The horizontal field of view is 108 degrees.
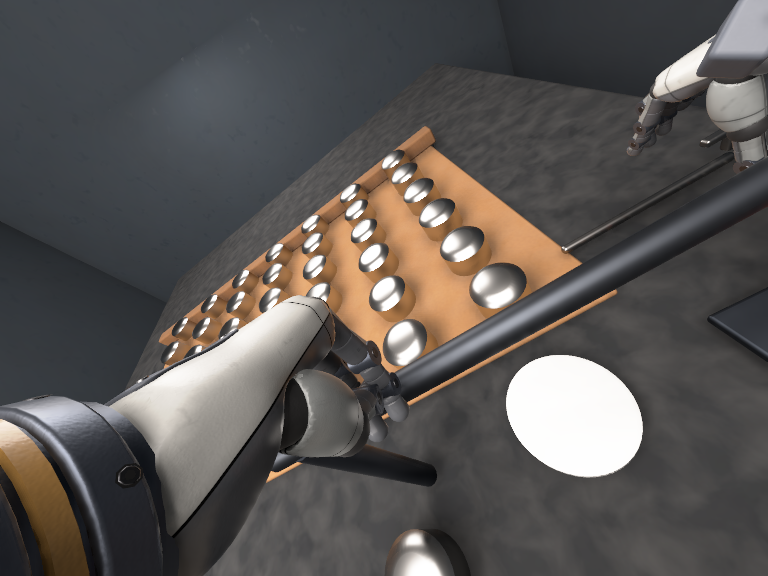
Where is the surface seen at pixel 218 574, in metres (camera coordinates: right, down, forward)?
(-0.293, 0.508, 0.498)

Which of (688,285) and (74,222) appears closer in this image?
(688,285)

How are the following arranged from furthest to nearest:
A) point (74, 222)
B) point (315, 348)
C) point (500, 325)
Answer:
point (74, 222), point (500, 325), point (315, 348)

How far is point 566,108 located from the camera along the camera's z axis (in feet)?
2.217

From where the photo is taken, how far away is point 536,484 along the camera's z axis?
0.334 meters

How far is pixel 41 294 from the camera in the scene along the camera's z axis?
160.4 cm

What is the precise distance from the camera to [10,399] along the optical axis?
1.295 meters

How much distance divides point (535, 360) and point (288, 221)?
46.94 inches

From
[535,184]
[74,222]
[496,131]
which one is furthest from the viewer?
[74,222]

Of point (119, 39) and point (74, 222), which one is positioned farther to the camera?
point (74, 222)

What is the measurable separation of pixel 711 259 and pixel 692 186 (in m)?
0.138

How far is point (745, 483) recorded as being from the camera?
0.841 feet

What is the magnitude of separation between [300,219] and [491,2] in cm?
157.9

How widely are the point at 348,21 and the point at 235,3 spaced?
1.721 ft

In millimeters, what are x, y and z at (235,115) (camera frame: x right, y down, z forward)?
(-830, -964, 1569)

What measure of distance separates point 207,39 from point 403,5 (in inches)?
38.83

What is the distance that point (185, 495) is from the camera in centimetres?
5.6

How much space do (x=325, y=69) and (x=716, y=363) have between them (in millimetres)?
1893

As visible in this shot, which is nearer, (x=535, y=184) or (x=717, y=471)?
(x=717, y=471)

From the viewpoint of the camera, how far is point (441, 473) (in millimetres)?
394

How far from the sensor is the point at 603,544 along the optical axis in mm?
282

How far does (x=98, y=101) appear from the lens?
55.33 inches

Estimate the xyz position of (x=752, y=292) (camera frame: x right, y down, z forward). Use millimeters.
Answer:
(424, 5, 323)
